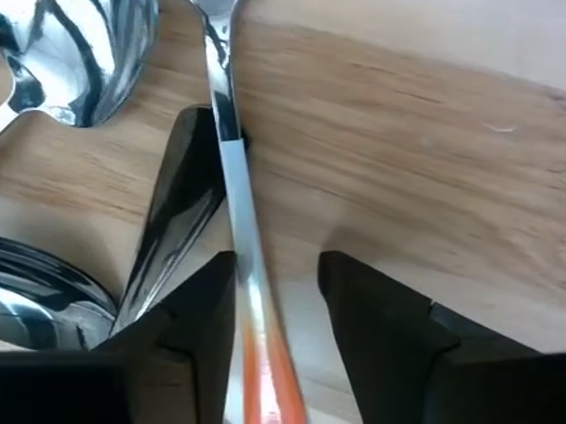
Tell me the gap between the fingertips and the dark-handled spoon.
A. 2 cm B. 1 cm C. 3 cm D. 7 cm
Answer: C
